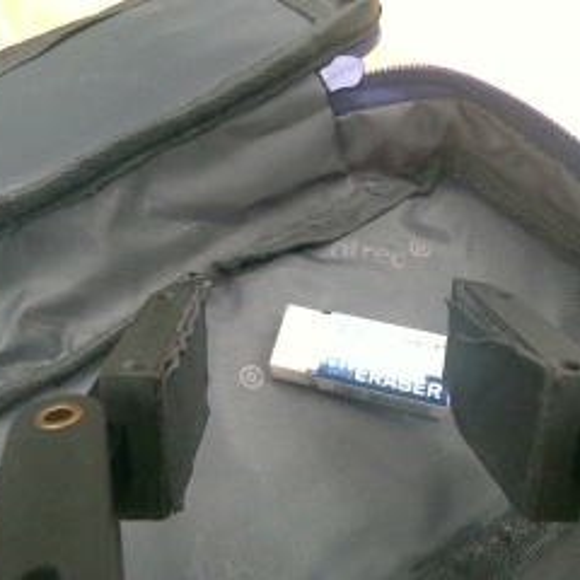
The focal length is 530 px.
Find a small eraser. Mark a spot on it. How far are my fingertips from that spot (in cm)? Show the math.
Where the fingertips would meet: pixel (323, 320), depth ≈ 11.2 cm
Small eraser: pixel (366, 358), depth ≈ 12.5 cm
Ahead = object depth − fingertip depth = 12.5 − 11.2 = 1.3 cm
Right of the fingertips ≈ 1.1 cm
Down from the fingertips ≈ 1.0 cm
Total distance = √(ahead² + right² + down²) = √(1.3² + 1.1² + 1.0²) = 2.0 cm
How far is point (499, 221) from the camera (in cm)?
15.0
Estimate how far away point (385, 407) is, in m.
0.13
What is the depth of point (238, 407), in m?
0.13
